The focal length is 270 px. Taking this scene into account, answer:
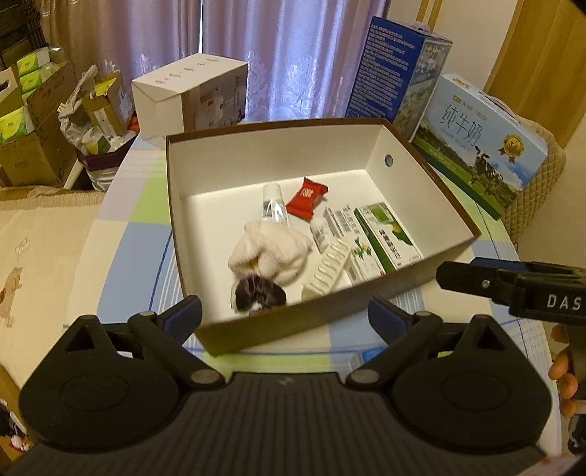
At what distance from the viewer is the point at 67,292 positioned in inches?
20.32

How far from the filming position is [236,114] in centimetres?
51.1

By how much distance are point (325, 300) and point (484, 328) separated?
153mm

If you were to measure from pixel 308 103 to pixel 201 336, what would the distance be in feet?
4.625

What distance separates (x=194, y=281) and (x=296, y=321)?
5.37 inches

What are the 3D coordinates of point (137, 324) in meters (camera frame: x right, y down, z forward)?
(-0.053, 0.033, 0.083)

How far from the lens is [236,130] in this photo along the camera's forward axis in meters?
0.336

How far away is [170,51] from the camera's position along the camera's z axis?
1.055 meters

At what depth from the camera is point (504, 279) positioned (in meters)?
0.125

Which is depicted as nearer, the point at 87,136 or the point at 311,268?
the point at 311,268

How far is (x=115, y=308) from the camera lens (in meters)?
0.283

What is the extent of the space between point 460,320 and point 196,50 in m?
1.419

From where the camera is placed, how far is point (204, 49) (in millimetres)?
1061

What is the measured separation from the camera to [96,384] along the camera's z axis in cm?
4.7

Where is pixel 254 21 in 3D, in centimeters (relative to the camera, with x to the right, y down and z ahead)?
(-14.5, -98.3, 98.9)

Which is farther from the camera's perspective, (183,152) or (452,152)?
(452,152)

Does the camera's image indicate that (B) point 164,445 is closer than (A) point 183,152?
Yes
